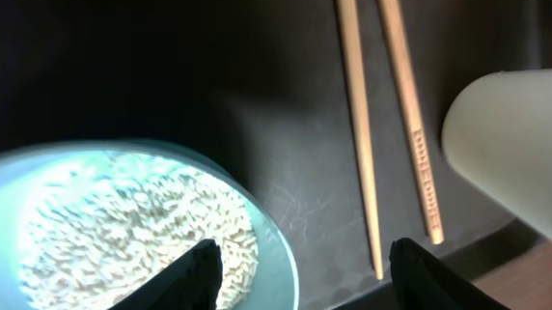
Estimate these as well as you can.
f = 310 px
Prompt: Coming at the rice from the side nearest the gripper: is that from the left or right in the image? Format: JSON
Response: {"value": "right"}

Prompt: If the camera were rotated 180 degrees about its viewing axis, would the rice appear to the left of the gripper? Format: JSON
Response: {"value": "no"}

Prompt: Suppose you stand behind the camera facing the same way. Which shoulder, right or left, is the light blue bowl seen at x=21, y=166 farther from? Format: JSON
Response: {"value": "right"}

